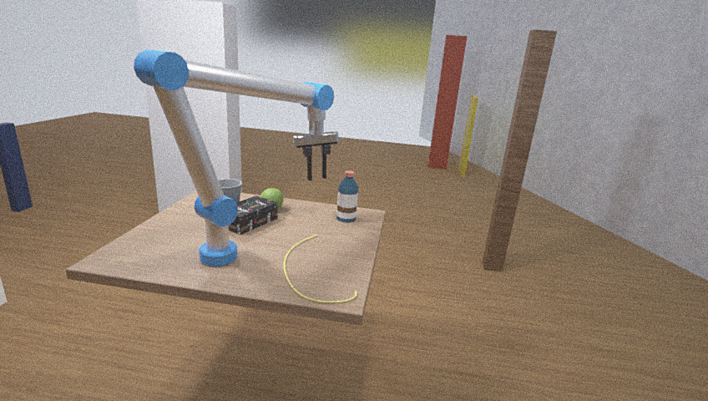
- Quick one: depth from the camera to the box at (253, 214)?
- 1.26 meters.
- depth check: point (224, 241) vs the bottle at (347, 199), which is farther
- The bottle at (347, 199).
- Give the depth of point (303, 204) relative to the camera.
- 1.51 meters.
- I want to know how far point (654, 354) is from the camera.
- 1.79 meters.
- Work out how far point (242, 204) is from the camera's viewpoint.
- 1.31 meters.
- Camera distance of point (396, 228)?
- 2.89 meters.
